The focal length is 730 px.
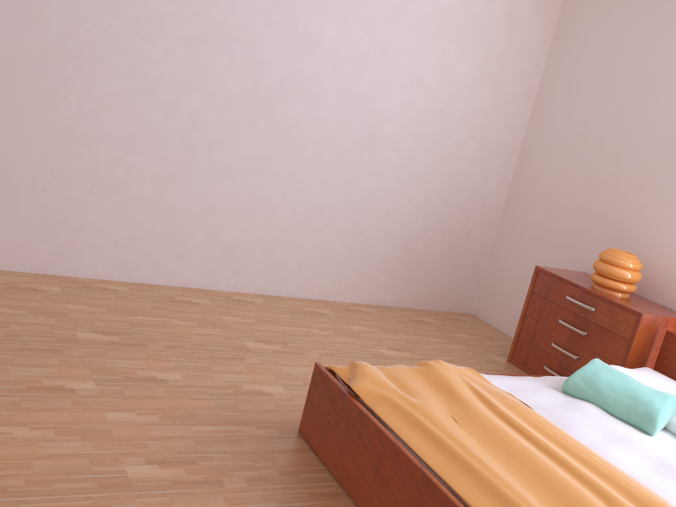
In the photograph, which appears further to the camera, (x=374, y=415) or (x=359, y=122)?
(x=359, y=122)

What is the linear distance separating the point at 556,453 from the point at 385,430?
0.57 meters

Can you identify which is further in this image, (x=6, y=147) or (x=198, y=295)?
(x=198, y=295)

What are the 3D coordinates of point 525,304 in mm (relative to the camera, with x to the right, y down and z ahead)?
(1130, 307, 4409)

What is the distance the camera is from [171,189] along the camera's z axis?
4.17 metres

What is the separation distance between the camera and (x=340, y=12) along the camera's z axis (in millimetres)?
4309

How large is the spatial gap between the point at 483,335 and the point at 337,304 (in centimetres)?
102

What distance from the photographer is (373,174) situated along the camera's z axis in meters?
4.73

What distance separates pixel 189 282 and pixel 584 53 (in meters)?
2.93

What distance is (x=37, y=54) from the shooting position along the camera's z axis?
3.68 m

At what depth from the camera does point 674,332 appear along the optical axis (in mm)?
3841

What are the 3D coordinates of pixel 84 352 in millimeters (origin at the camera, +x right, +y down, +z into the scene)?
(-1075, 421, 3140)

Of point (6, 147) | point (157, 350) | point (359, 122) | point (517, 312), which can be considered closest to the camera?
point (157, 350)

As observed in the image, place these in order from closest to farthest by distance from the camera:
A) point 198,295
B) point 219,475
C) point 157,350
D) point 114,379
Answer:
point 219,475, point 114,379, point 157,350, point 198,295

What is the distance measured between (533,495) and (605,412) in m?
1.02

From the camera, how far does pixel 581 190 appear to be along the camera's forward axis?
4.66m

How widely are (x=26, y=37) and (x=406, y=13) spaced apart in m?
2.17

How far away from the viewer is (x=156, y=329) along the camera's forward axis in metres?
3.60

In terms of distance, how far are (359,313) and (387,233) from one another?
581 mm

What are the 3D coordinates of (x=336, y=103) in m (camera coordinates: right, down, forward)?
(-0.01, -0.91, 4.47)

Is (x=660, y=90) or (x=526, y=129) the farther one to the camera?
(x=526, y=129)

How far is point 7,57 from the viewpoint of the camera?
3622mm

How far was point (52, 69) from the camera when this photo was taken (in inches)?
147
